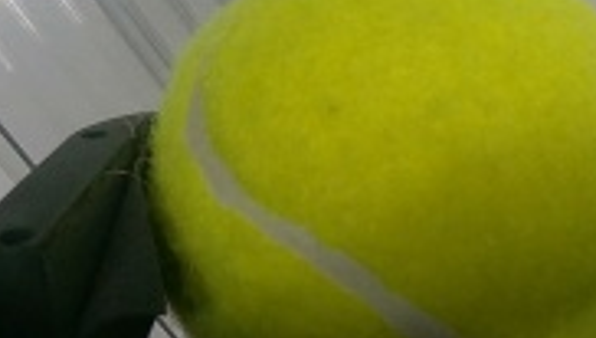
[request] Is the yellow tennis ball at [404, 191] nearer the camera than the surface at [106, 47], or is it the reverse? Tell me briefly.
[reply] The yellow tennis ball at [404, 191].
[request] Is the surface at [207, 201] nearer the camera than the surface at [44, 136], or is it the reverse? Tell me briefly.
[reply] The surface at [207, 201].
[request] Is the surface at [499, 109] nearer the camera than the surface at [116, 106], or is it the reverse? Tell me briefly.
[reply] The surface at [499, 109].
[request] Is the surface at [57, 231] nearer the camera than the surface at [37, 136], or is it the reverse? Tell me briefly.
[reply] The surface at [57, 231].
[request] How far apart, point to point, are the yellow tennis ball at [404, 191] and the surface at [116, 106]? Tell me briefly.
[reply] Roughly 0.134 meters.
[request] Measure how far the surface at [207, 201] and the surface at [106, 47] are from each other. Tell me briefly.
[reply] About 0.121 meters, straight-line.
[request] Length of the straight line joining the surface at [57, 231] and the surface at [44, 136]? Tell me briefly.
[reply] Best guess: 0.124 meters.
